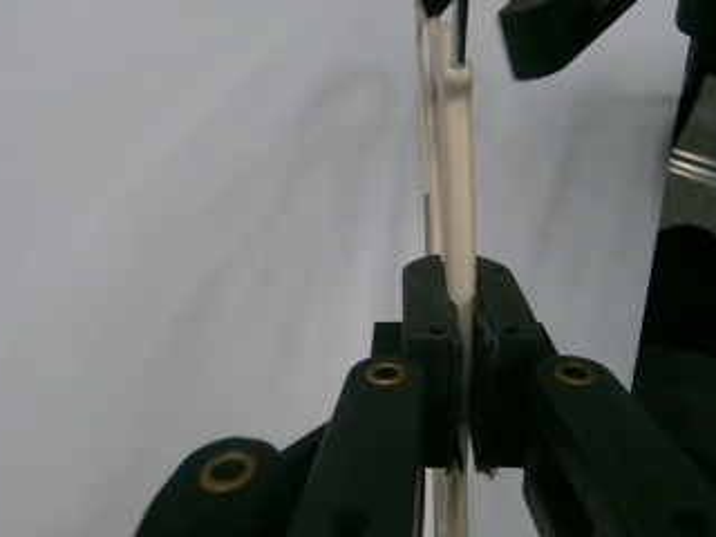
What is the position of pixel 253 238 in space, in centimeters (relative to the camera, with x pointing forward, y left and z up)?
(26.2, 5.4, 1.6)

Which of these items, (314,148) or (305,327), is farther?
(314,148)

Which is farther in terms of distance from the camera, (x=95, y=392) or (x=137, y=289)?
(x=137, y=289)

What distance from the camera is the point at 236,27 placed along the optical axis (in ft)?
1.187

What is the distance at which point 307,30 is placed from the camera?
360 millimetres

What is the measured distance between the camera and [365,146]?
0.973 feet

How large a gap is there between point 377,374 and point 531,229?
21.5 cm

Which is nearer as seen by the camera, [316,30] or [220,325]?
[220,325]

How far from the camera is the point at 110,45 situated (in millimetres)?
351

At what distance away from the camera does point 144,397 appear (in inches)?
8.62

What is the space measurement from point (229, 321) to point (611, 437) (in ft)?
0.670

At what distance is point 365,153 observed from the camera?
0.293m

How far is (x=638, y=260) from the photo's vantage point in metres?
0.247

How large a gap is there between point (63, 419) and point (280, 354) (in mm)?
92

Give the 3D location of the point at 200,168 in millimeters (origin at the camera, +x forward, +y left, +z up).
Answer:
(289, 90, 57)

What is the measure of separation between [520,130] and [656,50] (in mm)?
151

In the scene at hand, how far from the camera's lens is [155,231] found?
10.44 inches

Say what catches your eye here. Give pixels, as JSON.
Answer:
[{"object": "hanger", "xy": [455, 168]}]
